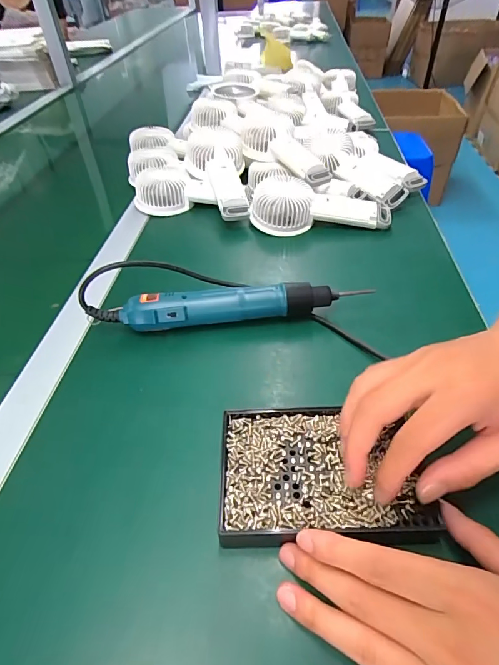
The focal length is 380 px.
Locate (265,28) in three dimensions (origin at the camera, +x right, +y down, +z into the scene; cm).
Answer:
(6.1, -117.1, 147.7)

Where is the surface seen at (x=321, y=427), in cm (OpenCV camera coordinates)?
(5.3, 7.1, 28.5)

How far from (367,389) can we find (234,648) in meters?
0.168

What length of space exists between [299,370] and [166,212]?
32.3 centimetres

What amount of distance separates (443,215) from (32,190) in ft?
5.898

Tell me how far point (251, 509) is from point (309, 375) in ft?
0.491

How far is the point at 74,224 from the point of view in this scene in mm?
1315

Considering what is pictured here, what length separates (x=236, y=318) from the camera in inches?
14.99

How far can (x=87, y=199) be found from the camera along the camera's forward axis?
1.301 m

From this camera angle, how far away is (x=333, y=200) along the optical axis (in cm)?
50.2

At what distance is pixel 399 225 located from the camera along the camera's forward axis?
19.99 inches

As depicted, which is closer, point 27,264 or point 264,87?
point 264,87

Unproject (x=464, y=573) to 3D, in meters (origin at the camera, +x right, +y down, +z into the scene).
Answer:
(0.104, 0.117, 0.186)

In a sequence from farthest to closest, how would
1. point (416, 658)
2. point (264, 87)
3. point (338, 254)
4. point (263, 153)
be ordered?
point (264, 87), point (263, 153), point (338, 254), point (416, 658)

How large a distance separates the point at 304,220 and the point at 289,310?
0.579ft

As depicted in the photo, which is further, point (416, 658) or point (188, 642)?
point (188, 642)

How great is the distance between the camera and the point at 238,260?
1.574 ft

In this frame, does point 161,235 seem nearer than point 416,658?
No

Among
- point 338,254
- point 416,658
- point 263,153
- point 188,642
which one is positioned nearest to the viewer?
point 416,658

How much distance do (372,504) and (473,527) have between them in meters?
0.057

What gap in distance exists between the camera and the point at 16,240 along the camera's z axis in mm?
1217

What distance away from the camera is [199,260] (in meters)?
0.487

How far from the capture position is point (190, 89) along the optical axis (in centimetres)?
105.1
